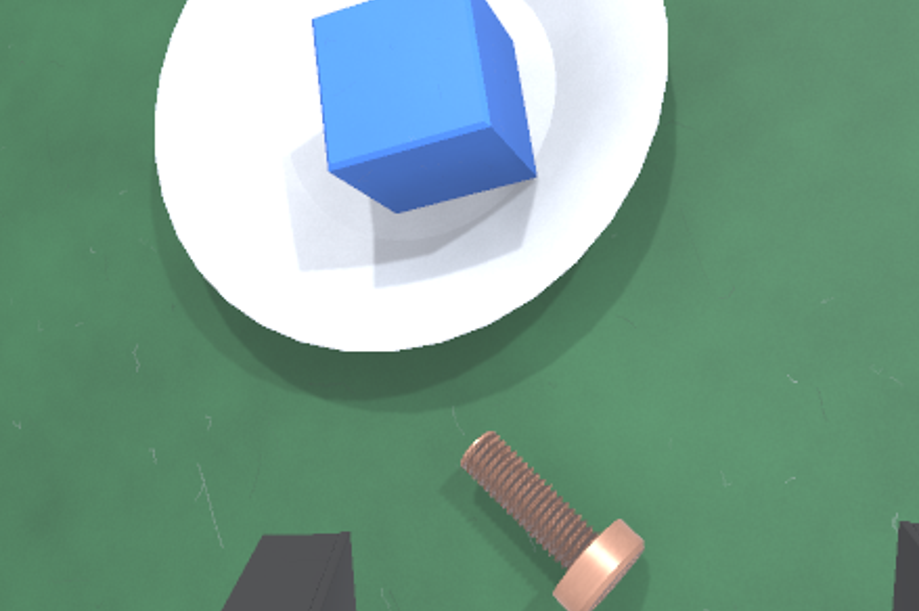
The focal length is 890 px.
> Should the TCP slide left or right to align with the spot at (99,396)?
left
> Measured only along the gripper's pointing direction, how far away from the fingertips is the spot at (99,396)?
about 146 millimeters
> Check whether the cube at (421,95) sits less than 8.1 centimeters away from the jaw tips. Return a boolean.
false
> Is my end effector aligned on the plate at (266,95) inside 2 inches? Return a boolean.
false
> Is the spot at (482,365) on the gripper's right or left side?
left
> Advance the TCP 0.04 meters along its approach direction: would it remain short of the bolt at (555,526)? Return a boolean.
true
